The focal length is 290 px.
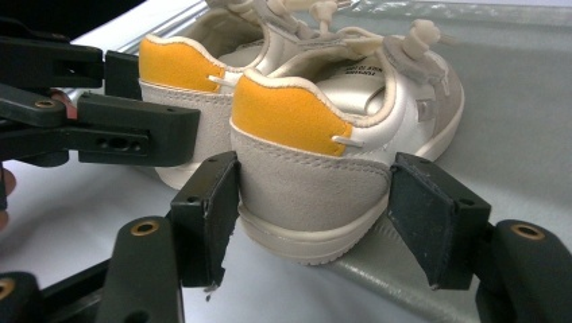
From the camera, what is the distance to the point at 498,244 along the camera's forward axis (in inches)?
2.49

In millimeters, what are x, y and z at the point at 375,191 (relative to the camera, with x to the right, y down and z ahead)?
(28, 10, 93)

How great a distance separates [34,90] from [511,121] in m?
0.25

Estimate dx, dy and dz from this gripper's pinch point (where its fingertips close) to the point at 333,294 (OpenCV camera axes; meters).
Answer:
(0.011, 0.049, 0.010)

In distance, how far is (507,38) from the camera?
0.720 feet

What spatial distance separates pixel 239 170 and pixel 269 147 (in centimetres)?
1.7

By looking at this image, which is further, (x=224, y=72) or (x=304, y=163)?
(x=224, y=72)

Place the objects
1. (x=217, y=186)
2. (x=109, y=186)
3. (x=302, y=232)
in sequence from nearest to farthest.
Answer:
1. (x=217, y=186)
2. (x=302, y=232)
3. (x=109, y=186)

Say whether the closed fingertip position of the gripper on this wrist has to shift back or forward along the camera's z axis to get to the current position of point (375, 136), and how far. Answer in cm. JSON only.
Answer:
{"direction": "back", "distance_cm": 2.9}

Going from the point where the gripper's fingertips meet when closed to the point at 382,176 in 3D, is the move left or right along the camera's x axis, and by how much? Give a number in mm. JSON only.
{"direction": "right", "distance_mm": 21}

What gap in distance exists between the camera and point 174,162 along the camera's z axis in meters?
0.12

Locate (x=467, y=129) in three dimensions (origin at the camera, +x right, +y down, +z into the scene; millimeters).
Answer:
(104, -18, 166)

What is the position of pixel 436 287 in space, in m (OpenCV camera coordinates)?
(0.039, 0.033, 0.075)

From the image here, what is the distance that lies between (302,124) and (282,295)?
0.271 ft

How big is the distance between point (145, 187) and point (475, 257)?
6.90 inches

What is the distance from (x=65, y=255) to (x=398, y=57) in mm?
189

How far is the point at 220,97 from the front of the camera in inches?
4.67

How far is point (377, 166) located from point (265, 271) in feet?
0.25

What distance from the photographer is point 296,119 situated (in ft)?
0.26

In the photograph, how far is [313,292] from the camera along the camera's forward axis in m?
0.12

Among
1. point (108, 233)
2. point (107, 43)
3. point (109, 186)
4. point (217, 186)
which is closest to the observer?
point (217, 186)

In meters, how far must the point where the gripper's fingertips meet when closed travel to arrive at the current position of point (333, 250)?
0.03

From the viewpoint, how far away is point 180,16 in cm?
37.1

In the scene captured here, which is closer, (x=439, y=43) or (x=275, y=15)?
(x=275, y=15)

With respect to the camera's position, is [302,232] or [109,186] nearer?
[302,232]

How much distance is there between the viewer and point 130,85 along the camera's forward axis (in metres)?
0.16

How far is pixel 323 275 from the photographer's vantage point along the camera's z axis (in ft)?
0.42
